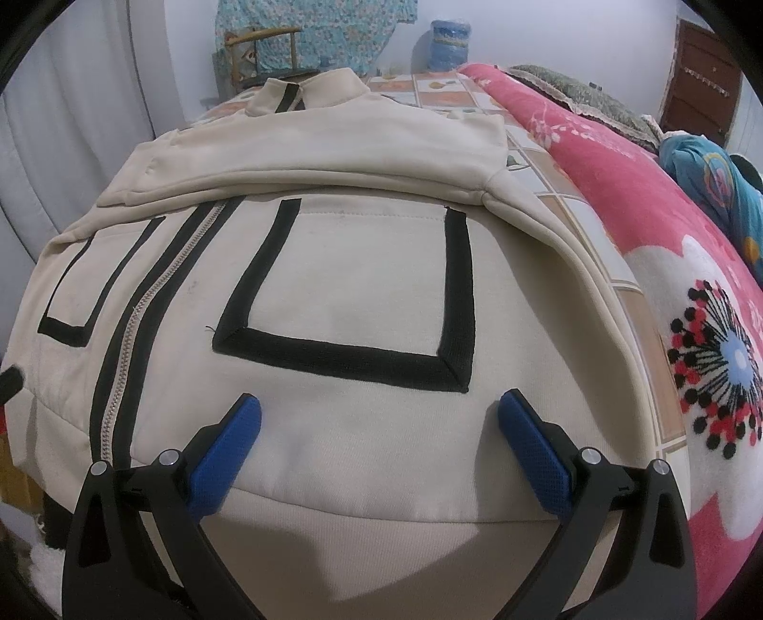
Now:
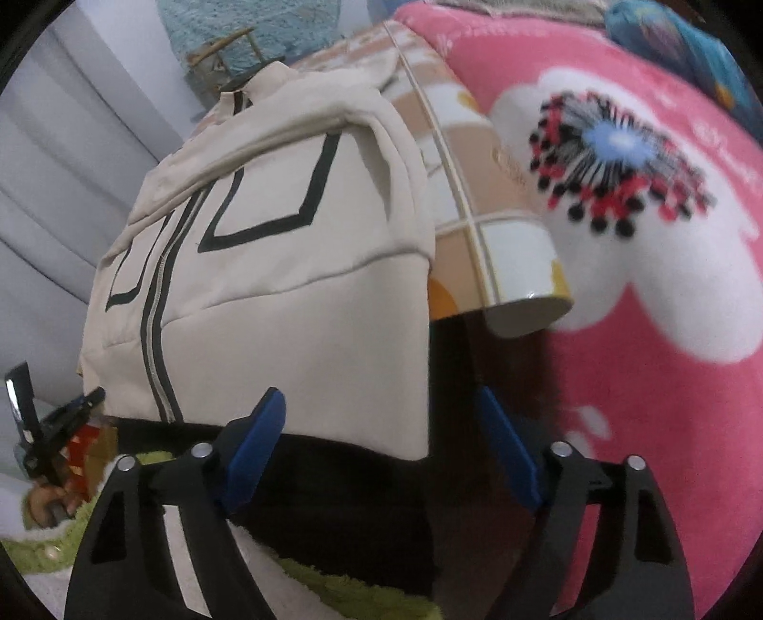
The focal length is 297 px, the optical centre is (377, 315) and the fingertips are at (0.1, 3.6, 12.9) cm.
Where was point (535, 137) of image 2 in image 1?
[678, 325]
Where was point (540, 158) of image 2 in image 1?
[679, 352]
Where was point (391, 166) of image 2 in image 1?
[625, 356]
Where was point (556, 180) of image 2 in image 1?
[690, 385]
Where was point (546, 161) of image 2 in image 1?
[684, 359]
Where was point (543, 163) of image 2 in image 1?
[681, 360]
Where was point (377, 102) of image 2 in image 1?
[535, 202]
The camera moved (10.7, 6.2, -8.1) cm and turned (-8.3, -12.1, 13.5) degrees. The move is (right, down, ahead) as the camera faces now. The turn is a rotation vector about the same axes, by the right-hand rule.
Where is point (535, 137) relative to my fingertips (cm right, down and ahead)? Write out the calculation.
Match in image 1: (678, 325)
Lens distortion: too large to triangulate
Estimated depth: about 15.0 cm
Right of the camera: about 10.6 cm
Down from the camera: about -11.9 cm
From the fingertips = (right, down, depth) - fingertips = (10.6, -11.9, 15.0) - (0.1, 3.6, 12.9) = (10.5, -15.5, 2.1) cm
Between the fingers? no
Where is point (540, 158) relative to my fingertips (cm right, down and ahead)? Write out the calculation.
Match in image 1: (679, 352)
Lens distortion: too large to triangulate
Estimated depth: about 14.8 cm
Right of the camera: about 10.4 cm
Down from the camera: about -10.0 cm
From the fingertips = (right, down, depth) - fingertips = (10.4, -10.0, 14.8) - (0.1, 3.6, 12.9) = (10.3, -13.6, 1.9) cm
Between the fingers? no
